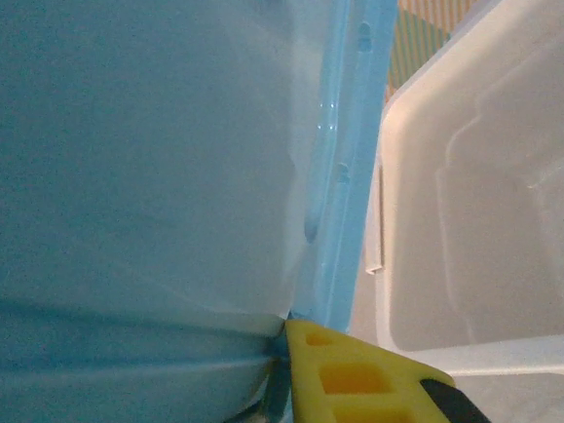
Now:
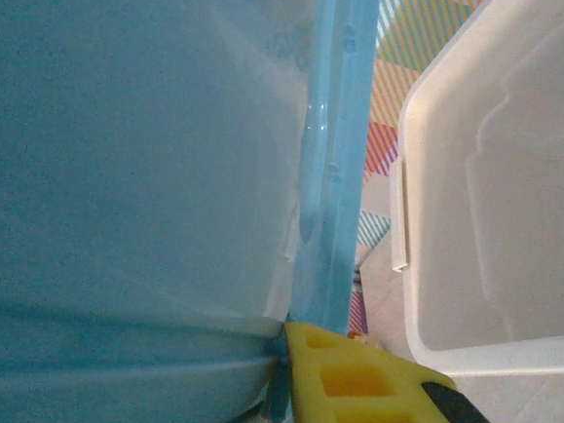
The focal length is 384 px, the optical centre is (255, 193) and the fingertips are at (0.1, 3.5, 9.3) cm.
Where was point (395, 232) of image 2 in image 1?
[371, 235]
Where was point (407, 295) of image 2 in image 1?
[379, 297]
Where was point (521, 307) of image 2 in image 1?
[480, 313]
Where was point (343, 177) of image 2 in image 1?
[351, 177]
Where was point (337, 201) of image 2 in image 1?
[344, 201]
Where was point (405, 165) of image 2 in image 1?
[382, 170]
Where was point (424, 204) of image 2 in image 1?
[398, 210]
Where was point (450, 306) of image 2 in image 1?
[419, 309]
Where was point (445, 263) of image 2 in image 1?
[416, 268]
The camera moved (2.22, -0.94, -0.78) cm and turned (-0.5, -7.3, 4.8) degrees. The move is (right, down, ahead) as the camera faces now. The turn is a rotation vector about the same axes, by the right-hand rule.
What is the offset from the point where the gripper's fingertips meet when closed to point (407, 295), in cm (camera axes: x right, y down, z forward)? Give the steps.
Match in image 1: (379, 297)
Lens distortion: small
Corrected for the turn = (379, 297) rotated by (0.5, 7.3, -4.8) degrees = (444, 285)
Shift in x = 444 - 407 = 37 px
Pixels from centre = 444 - 255 = 189 px
Depth = (focal length * move right - pixels from centre * move ahead) / shift = (384 * 2.22 - 189 * (-0.78)) / 37 = (852.48 - (-147.42)) / 37 = 999.9 / 37 = 27.0 cm
Right of the camera ≈ 10.8 cm
Down from the camera ≈ 7.3 cm
Offset = (right, down, depth) - fingertips = (10.8, 7.3, 27.0) - (0.1, 3.5, 9.3) = (10.7, 3.8, 17.7) cm
Would closing now pinch that exact spot? no
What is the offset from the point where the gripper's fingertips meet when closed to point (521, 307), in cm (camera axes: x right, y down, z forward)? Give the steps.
Match in image 1: (480, 313)
Lens distortion: small
Corrected for the turn = (480, 313) rotated by (0.5, 7.3, -4.8) degrees = (561, 297)
Shift in x = 561 - 521 = 40 px
Pixels from centre = 561 - 255 = 306 px
Depth = (focal length * move right - pixels from centre * move ahead) / shift = (384 * 2.22 - 306 * (-0.78)) / 40 = (852.48 - (-238.68)) / 40 = 1091.16 / 40 = 27.3 cm
Right of the camera ≈ 19.2 cm
Down from the camera ≈ 8.2 cm
Offset = (right, down, depth) - fingertips = (19.2, 8.2, 27.3) - (0.1, 3.5, 9.3) = (19.1, 4.7, 18.0) cm
Would closing now pinch that exact spot? no
